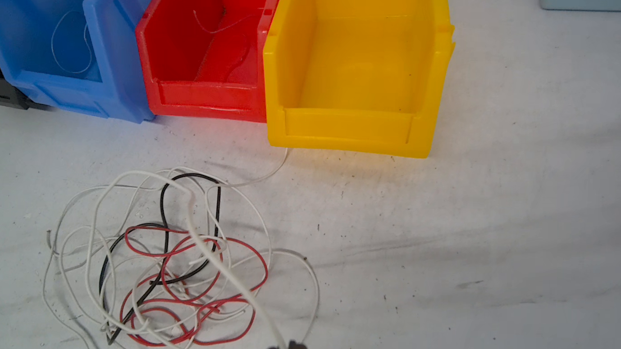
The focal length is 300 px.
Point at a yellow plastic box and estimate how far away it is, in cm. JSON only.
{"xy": [358, 48], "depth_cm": 30.3}
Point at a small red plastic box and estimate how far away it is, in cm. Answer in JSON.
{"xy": [203, 27], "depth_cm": 33.3}
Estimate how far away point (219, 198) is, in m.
0.26
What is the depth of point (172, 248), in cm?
25.2
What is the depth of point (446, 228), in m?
0.22
